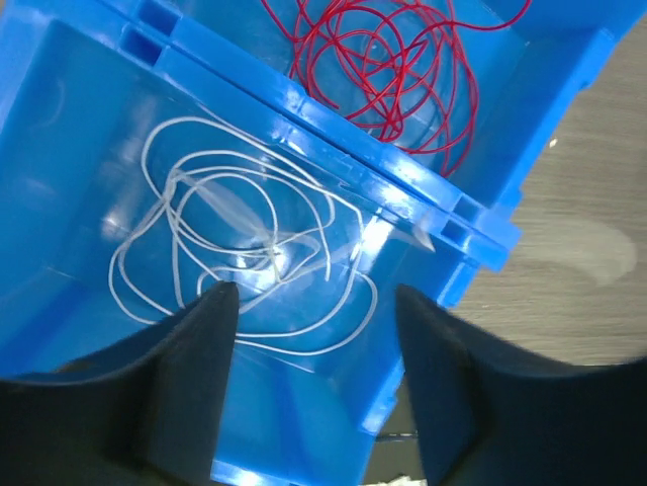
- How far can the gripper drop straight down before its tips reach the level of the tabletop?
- about 119 mm
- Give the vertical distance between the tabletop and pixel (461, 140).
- about 0 mm
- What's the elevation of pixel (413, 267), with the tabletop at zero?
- about 16 mm
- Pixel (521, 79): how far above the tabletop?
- about 17 mm
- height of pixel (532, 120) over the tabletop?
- about 45 mm
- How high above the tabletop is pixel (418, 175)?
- about 109 mm
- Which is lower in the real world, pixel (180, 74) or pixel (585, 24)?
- pixel (585, 24)
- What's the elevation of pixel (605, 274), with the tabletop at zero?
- about 0 mm
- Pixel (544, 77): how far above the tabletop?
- about 36 mm
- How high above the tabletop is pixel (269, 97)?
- about 108 mm
